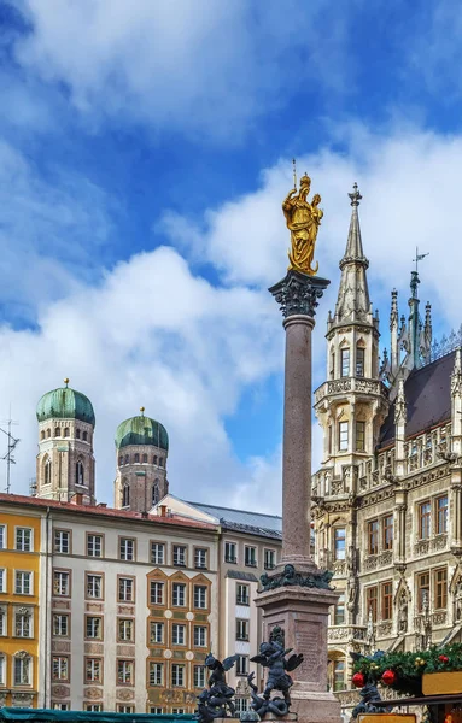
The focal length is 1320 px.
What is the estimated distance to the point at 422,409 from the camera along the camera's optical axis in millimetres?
61250

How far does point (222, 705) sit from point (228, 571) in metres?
47.4

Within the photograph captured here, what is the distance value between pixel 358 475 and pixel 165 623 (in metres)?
19.6

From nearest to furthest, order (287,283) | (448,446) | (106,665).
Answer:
(287,283)
(448,446)
(106,665)

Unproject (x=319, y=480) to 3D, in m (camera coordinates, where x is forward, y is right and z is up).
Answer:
(64.00, 4.26, -5.75)

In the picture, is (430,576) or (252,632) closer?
(430,576)

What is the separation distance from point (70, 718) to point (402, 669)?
27.6m

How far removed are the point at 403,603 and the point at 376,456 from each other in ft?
26.2

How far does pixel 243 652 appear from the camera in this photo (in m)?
78.8

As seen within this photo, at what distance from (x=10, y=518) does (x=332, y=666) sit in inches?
866

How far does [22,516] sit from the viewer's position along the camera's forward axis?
2867 inches

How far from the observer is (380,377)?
216 feet

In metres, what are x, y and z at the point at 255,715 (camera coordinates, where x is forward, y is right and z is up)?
(29.00, 0.53, -7.76)

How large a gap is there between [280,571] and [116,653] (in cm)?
4367

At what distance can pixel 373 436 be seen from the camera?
62.6 m

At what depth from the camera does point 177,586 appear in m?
77.4

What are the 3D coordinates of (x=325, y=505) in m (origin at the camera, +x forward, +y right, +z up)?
(62.66, 4.46, -6.83)

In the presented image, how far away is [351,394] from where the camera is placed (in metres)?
62.4

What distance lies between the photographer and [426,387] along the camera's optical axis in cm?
6297

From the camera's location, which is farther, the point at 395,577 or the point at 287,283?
the point at 395,577

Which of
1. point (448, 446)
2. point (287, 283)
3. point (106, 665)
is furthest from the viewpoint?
point (106, 665)

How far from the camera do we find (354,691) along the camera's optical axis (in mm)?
55406

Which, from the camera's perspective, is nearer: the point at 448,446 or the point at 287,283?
the point at 287,283
